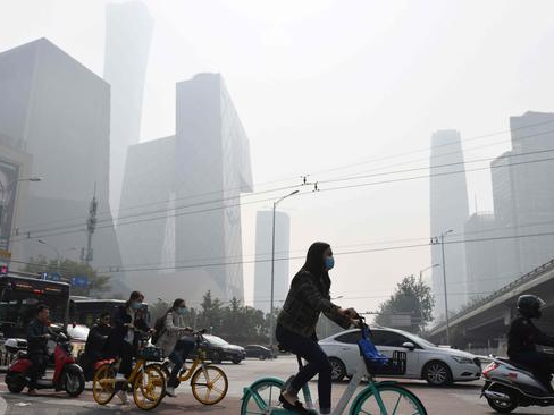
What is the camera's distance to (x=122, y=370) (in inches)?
349

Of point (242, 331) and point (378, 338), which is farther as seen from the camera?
point (242, 331)

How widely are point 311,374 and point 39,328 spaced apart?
7.62 metres

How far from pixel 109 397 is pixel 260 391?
172 inches

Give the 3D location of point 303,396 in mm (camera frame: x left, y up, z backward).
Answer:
(-240, -1697, -4921)

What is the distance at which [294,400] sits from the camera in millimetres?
4677

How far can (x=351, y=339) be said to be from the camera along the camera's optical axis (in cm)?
1441

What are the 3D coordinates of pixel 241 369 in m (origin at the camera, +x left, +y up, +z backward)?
(1.46, -6.64, -22.54)

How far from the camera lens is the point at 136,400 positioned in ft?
26.8

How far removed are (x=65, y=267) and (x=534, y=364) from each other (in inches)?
2842

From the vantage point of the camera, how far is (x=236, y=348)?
96.2ft

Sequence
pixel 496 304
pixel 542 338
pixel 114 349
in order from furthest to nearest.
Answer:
1. pixel 496 304
2. pixel 114 349
3. pixel 542 338

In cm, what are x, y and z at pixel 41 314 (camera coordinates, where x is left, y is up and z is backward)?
(447, -204, -1052)

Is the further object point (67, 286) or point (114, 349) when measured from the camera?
point (67, 286)

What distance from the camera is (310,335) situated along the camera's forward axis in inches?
191

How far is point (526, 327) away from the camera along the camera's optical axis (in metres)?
7.61

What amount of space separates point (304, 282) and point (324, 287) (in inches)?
9.2

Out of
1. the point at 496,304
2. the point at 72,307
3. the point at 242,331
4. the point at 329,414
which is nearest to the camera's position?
the point at 329,414

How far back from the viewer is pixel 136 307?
360 inches

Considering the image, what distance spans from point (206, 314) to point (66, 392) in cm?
7010

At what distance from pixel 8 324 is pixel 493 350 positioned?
53.9 m

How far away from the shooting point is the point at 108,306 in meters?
25.5

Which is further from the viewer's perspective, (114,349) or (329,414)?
(114,349)
